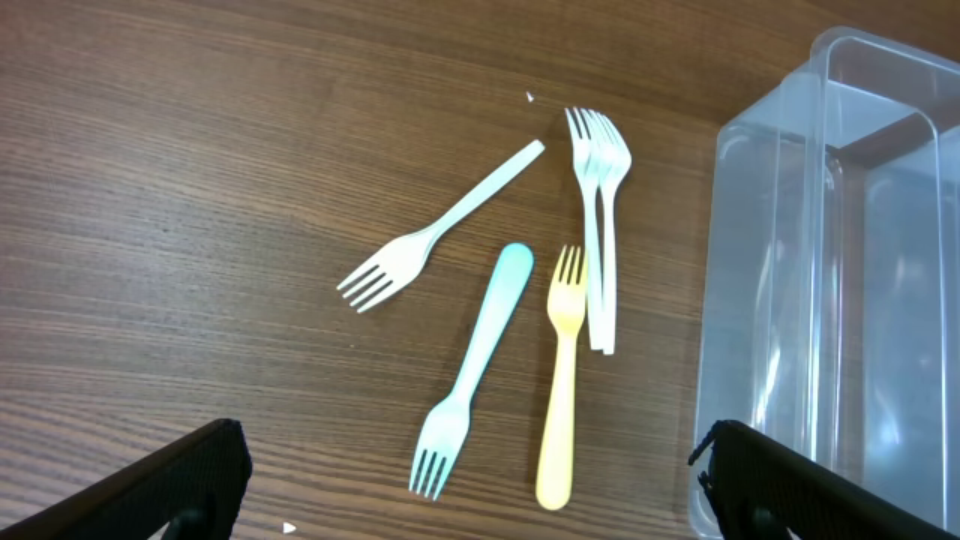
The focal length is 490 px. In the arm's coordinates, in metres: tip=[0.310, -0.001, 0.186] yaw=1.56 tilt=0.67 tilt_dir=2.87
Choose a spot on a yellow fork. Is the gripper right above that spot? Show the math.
Yellow fork: pixel (567, 285)
Going straight down, the gripper lands at: (412, 388)
Gap right in the image ≈ 0.096 m
Gap up in the image ≈ 0.064 m
Image right, in the arm's axes = (cos(yaw), sin(yaw)) = (cos(1.56), sin(1.56)) = (0.011, 1.000)
Image up, in the arm's axes = (-sin(yaw), cos(yaw)) = (-1.000, 0.011)
Move = gap right * image right + gap up * image up = 0.096 * (0.011, 1.000) + 0.064 * (-1.000, 0.011) = (-0.063, 0.097) m
Goal = tip + move = (0.310, -0.001) + (-0.063, 0.097) = (0.247, 0.096) m
Distance to move = sqrt((-0.063)^2 + 0.097^2) = 0.116 m
Lined up (within 0.02 m)? 0.116 >= 0.02, so no
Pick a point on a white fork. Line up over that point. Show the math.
White fork: pixel (384, 275)
Going straight down, the gripper lands at: (412, 388)
Gap right in the image ≈ -0.020 m
Gap up in the image ≈ 0.067 m
Image right, in the arm's axes = (cos(yaw), sin(yaw)) = (cos(1.56), sin(1.56)) = (0.011, 1.000)
Image up, in the arm's axes = (-sin(yaw), cos(yaw)) = (-1.000, 0.011)
Move = gap right * image right + gap up * image up = -0.020 * (0.011, 1.000) + 0.067 * (-1.000, 0.011) = (-0.067, -0.019) m
Goal = tip + move = (0.310, -0.001) + (-0.067, -0.019) = (0.243, -0.020) m
Distance to move = sqrt((-0.067)^2 + (-0.019)^2) = 0.070 m
Already lined up (within 0.02 m)? 0.070 >= 0.02, so no
